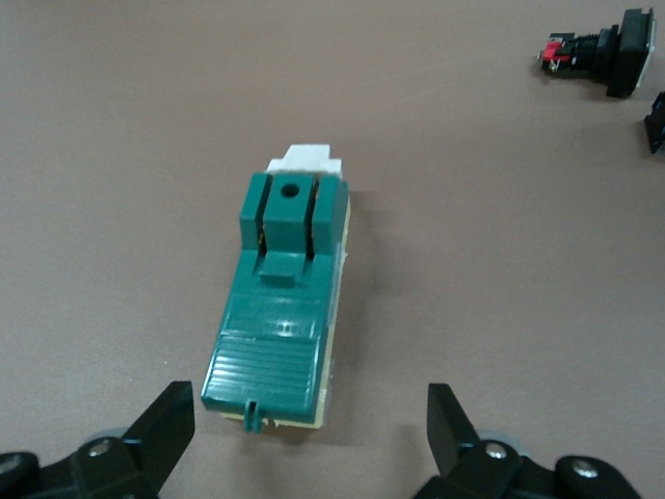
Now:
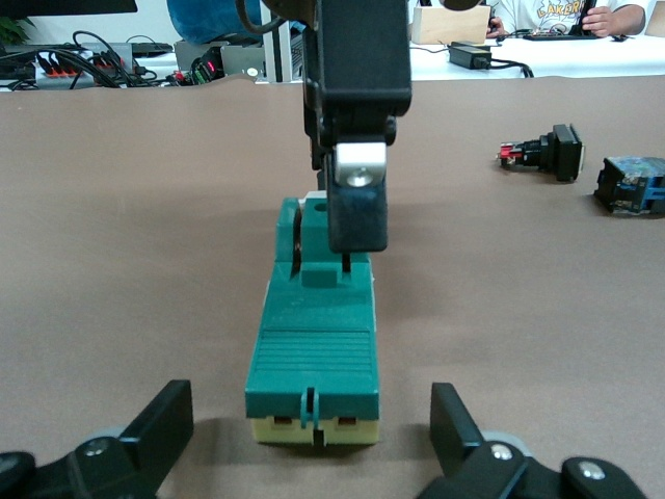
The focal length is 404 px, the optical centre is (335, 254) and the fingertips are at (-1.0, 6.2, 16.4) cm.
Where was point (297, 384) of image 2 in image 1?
[243, 395]
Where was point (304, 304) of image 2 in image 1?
[261, 306]
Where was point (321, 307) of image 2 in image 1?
[275, 311]
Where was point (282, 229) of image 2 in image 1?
[245, 221]
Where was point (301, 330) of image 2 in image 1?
[254, 337]
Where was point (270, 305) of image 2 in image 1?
[231, 305]
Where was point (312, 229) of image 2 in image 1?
[273, 224]
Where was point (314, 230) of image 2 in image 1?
[275, 225]
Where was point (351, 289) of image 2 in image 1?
[307, 290]
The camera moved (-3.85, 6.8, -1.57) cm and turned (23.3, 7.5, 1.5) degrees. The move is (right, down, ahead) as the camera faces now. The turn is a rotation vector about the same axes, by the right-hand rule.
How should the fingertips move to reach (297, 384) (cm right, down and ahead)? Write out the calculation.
Same point in image 1: (243, 395)
Lens distortion: small
Corrected for the turn = (243, 395) rotated by (-23.3, -7.5, -1.5) degrees = (156, 644)
Parallax in y = 644 - 384 = 260 px
Pixels from centre = 644 - 254 = 390 px
Depth = (focal length * move down - pixels from centre * move ahead) / parallax = (404 * 6.8 - 390 * (-1.57)) / 260 = (2747.2 - (-612.3)) / 260 = 3359.5 / 260 = 12.9 cm
Right of the camera = (x - centre x) * depth / focal length = (297 - 335) * 12.9 / 404 = -1.2 cm
Down from the camera = (y - centre y) * depth / focal length = (384 - 254) * 12.9 / 404 = 4.2 cm
From the fingertips = (right, down, depth) - fingertips = (-1.2, 4.2, 12.9) - (-1.0, 6.2, 16.4) = (-0.2, -2.0, -3.5) cm
Is that point where the fingertips would close? no
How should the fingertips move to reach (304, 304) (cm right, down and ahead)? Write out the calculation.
Same point in image 1: (261, 306)
Lens distortion: small
Corrected for the turn = (261, 306) rotated by (-23.3, -7.5, -1.5) degrees = (192, 503)
Parallax in y = 503 - 304 = 199 px
Pixels from centre = 503 - 254 = 249 px
Depth = (focal length * move down - pixels from centre * move ahead) / parallax = (404 * 6.8 - 249 * (-1.57)) / 199 = (2747.2 - (-390.93)) / 199 = 3138.13 / 199 = 15.8 cm
Right of the camera = (x - centre x) * depth / focal length = (304 - 335) * 15.8 / 404 = -1.2 cm
Down from the camera = (y - centre y) * depth / focal length = (304 - 254) * 15.8 / 404 = 2.0 cm
From the fingertips = (right, down, depth) - fingertips = (-1.2, 2.0, 15.8) - (-1.0, 6.2, 16.4) = (-0.2, -4.2, -0.6) cm
Is that point where the fingertips would close? no
